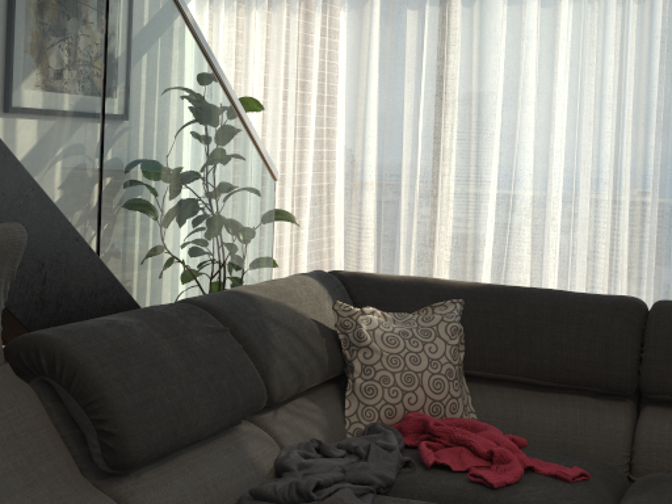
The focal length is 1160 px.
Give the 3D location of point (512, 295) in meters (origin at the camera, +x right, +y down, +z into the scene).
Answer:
(0.50, 0.12, 3.42)

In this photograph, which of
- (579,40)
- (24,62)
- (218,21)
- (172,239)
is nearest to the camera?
(24,62)

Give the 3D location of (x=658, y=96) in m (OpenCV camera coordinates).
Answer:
(1.26, -0.62, 4.71)

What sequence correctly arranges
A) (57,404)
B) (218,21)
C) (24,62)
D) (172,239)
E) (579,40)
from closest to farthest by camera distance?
1. (57,404)
2. (24,62)
3. (172,239)
4. (579,40)
5. (218,21)

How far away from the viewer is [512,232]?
505 centimetres

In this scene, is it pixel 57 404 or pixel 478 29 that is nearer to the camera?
pixel 57 404

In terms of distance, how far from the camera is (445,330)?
3.26 m

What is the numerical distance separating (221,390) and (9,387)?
0.53 metres

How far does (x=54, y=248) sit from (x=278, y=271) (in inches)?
115

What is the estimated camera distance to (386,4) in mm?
5038

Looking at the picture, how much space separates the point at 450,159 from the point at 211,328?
253 cm

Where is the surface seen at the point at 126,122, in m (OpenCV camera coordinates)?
(-0.52, -0.32, 2.85)

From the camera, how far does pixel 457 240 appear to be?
4994mm

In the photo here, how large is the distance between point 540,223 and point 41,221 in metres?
2.82

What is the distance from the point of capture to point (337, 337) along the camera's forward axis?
3234mm

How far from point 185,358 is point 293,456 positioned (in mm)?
366

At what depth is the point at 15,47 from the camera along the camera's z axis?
94.4 inches

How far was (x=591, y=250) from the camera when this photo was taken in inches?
193

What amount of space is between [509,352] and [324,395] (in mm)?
539

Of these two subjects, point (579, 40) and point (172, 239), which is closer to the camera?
point (172, 239)

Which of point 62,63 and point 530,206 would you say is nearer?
point 62,63

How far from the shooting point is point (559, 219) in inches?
192

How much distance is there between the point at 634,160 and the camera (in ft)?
15.6
